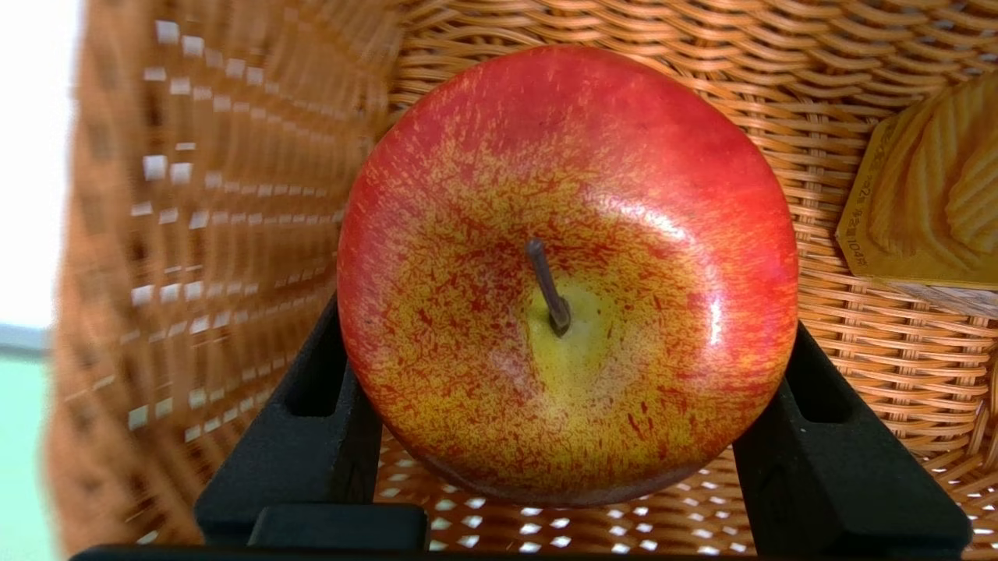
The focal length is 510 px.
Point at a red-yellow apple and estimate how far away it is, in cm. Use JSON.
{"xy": [569, 273], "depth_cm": 6.9}
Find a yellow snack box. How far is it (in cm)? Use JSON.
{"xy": [927, 194], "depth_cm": 13.4}
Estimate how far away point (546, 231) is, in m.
0.07
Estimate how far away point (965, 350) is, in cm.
17.1
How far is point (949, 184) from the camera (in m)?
0.13
